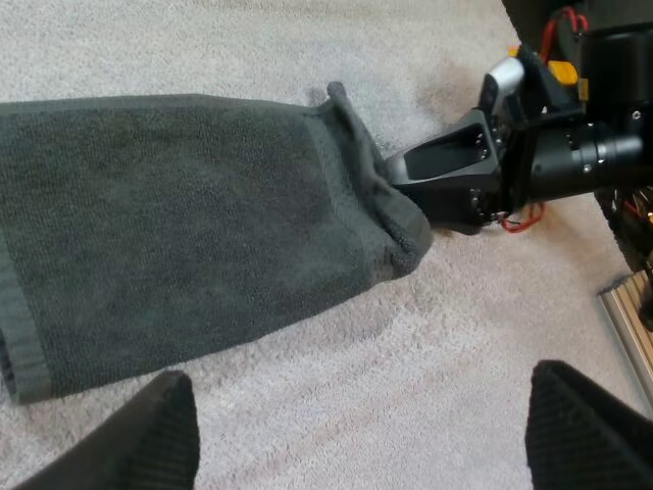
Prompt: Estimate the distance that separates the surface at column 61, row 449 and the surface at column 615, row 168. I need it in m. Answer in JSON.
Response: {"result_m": 0.352}

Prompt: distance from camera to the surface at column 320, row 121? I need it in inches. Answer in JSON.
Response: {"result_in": 16.5}

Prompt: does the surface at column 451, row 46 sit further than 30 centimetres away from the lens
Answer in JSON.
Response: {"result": true}

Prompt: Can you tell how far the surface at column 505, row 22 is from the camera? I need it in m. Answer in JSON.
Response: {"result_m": 0.655}

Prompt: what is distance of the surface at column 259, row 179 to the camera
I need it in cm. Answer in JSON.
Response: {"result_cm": 36.9}

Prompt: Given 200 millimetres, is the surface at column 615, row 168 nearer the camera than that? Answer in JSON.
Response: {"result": false}

